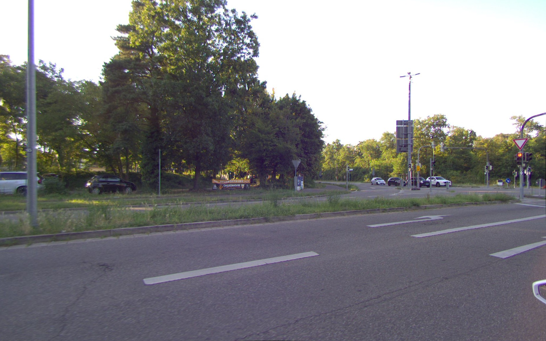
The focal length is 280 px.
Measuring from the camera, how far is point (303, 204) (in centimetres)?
1026

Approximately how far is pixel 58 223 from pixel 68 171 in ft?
101

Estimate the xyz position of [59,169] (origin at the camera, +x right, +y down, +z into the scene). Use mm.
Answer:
(-23185, -297, 30146)

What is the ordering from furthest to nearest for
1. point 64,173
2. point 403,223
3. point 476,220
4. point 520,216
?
1. point 64,173
2. point 520,216
3. point 476,220
4. point 403,223

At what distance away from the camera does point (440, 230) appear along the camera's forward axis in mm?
7201

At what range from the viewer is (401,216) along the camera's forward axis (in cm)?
922

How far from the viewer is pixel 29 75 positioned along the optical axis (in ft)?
20.6

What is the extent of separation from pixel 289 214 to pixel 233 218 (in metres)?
1.85

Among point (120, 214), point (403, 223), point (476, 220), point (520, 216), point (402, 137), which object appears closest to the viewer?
point (120, 214)

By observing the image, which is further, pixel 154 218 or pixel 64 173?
pixel 64 173

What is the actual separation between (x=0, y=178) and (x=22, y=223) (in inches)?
729

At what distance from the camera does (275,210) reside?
8.88m

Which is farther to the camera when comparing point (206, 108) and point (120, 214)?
point (206, 108)

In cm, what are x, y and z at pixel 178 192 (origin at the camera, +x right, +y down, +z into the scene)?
(-744, 148, 2161)

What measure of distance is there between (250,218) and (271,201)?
1239 mm

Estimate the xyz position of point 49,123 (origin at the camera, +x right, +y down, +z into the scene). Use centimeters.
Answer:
(-2230, -469, 2771)

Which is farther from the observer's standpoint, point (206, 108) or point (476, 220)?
point (206, 108)

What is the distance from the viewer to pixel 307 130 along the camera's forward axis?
146 feet

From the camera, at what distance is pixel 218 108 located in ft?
71.8

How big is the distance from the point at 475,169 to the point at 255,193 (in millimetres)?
68912

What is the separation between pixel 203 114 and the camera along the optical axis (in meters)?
20.4

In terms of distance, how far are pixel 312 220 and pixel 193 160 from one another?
18105mm

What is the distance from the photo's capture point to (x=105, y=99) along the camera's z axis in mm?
23999
